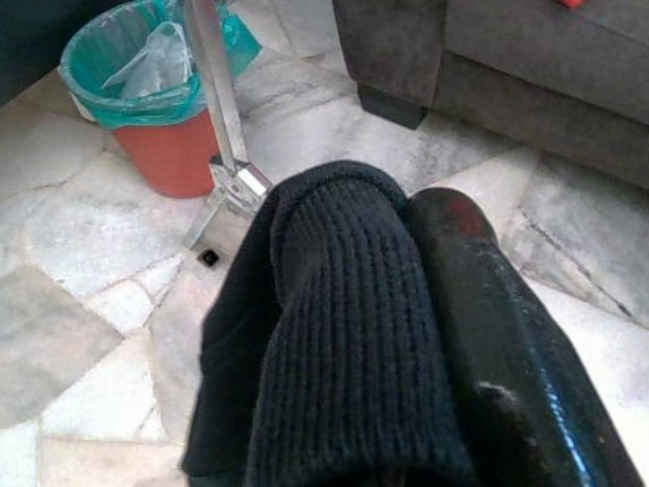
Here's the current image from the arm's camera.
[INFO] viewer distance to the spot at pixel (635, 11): 61.3 centimetres
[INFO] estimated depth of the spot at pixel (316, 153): 102.5 centimetres
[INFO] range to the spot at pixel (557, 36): 67.6 centimetres
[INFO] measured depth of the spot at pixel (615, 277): 85.1 centimetres
